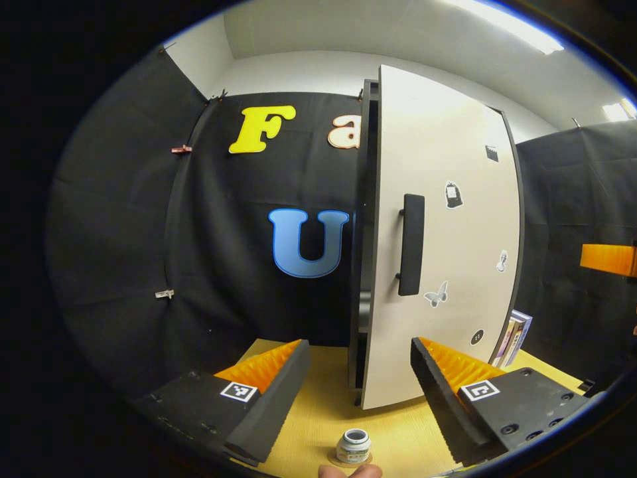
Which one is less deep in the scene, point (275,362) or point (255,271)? point (275,362)
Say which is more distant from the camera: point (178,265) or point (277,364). point (178,265)
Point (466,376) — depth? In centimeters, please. 7.0
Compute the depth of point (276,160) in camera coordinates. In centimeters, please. 86.4
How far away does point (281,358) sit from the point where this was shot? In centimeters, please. 12.1
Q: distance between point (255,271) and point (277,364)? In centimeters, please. 78.5
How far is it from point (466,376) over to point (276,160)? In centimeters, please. 96.1
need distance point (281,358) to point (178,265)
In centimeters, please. 93.7
